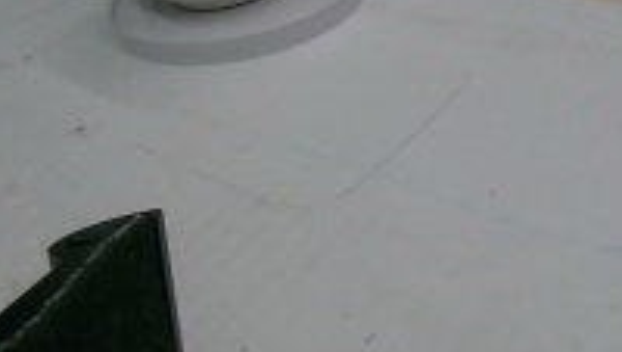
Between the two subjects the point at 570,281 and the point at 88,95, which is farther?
the point at 88,95

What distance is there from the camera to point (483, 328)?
0.740ft

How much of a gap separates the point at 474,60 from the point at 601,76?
7.0 centimetres

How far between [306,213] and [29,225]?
0.416 ft

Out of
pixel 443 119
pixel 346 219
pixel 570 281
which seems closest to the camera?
pixel 570 281

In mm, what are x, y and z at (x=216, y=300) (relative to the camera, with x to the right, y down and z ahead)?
(-35, 47, 263)

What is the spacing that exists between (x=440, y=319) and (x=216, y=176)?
0.454ft

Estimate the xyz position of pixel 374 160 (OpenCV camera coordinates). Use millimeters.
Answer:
(30, -7, 311)

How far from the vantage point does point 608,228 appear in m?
0.248

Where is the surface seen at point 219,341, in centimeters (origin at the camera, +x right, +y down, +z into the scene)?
(-3.2, 5.9, 24.7)

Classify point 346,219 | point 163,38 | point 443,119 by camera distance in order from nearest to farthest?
point 346,219, point 443,119, point 163,38

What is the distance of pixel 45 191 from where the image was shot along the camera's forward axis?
343 mm

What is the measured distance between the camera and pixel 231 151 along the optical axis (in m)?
0.340

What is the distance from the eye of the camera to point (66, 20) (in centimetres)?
50.9

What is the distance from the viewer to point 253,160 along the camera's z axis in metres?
0.332

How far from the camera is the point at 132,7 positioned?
47.0cm

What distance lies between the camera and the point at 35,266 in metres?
0.302

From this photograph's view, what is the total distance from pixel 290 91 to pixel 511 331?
0.197 meters

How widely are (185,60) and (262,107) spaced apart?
0.263ft

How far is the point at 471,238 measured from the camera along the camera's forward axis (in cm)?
26.0

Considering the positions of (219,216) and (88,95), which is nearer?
(219,216)

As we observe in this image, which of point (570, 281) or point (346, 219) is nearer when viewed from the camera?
point (570, 281)

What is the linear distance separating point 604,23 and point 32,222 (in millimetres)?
314
